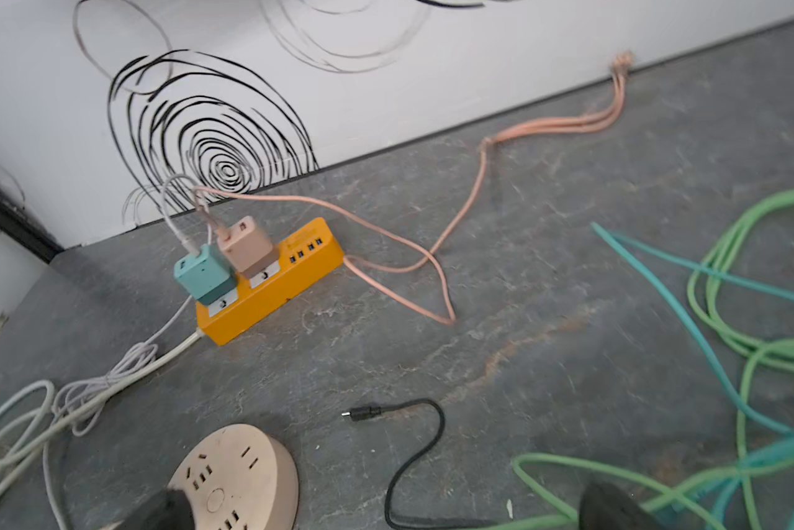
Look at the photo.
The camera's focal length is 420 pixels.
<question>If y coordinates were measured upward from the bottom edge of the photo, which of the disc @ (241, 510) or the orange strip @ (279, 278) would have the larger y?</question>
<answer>the orange strip</answer>
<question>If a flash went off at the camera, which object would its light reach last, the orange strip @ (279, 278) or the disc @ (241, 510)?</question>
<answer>the orange strip</answer>
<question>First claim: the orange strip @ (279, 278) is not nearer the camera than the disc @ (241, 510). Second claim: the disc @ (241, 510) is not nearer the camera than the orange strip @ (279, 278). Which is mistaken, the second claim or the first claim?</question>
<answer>the second claim</answer>
